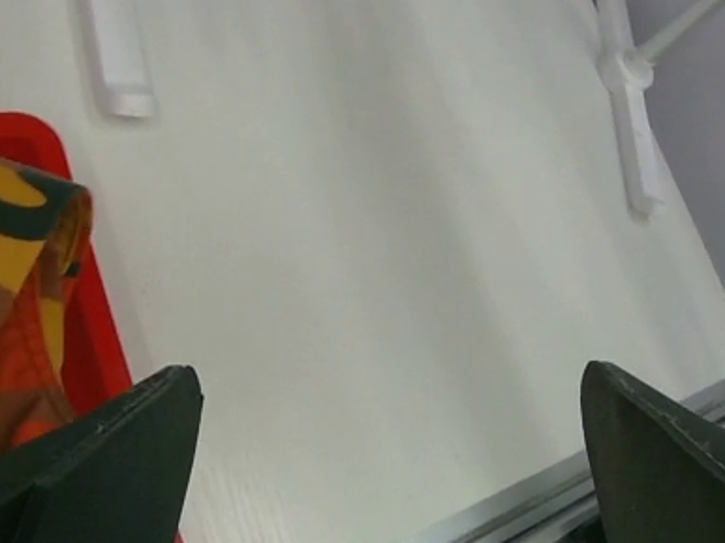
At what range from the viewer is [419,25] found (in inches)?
26.42

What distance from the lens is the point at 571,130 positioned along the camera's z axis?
28.94 inches

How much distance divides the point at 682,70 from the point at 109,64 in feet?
2.161

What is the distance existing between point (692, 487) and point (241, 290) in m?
0.409

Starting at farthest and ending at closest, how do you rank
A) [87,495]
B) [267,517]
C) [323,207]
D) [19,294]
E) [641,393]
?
[323,207] → [267,517] → [19,294] → [641,393] → [87,495]

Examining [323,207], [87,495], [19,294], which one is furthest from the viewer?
[323,207]

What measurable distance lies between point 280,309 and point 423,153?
0.669 feet

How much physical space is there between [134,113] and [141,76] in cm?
2.6

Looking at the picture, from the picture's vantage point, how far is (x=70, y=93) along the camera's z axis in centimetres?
47.0

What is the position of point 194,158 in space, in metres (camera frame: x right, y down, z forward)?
(-0.113, -0.076, 0.499)

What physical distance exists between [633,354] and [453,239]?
21.3cm

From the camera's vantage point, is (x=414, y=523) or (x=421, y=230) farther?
(x=421, y=230)

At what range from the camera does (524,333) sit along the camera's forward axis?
60.0 centimetres

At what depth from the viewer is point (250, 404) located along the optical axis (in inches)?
17.95

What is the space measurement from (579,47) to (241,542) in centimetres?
63.1

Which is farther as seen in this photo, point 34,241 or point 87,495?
point 34,241

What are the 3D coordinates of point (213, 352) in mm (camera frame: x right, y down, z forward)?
(-92, 50, 456)

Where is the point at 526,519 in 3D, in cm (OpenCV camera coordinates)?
(12.1, 18.3, 53.4)

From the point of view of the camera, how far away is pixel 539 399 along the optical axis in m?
0.582

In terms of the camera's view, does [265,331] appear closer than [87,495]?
No

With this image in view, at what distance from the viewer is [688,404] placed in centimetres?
68.2

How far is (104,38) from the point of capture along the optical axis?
1.555 feet

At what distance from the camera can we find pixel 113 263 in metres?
0.444
